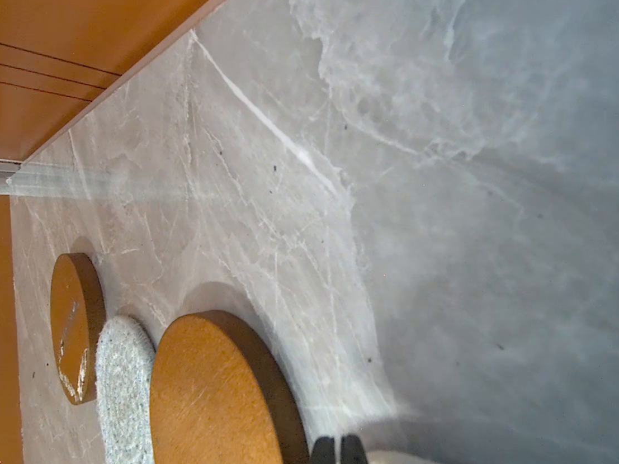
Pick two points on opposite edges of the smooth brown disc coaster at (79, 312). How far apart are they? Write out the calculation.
Real span ≈ 10.6 cm
Edge pixels: (78, 253), (78, 403)
Span in the image = 403 - 253 = 150 px
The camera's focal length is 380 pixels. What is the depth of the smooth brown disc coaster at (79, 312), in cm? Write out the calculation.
Depth = focal length × real span / span in the image = 380 × 10.6 / 150 = 26.9 cm
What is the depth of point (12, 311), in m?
0.545
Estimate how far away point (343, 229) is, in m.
0.118
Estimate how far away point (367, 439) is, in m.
0.114
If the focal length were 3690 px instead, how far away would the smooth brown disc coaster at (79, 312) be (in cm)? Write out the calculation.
Depth = focal length × real span / span in the image = 3690 × 10.6 / 150 = 260.8 cm
